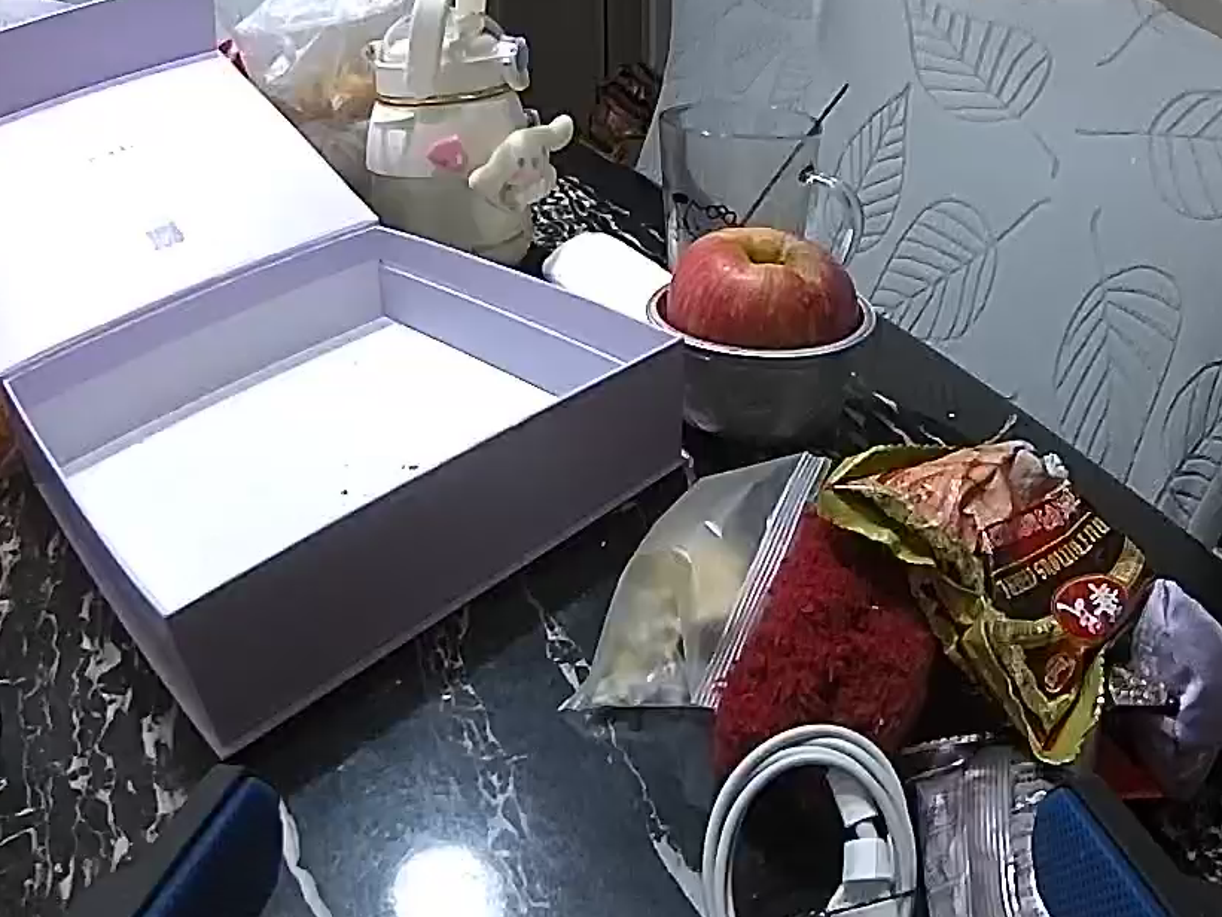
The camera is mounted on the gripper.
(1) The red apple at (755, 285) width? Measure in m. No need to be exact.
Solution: 0.08
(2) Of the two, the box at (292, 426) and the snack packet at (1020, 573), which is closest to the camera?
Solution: snack packet
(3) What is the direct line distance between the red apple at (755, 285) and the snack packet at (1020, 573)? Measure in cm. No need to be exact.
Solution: 17
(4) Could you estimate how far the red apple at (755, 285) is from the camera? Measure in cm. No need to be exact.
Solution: 35
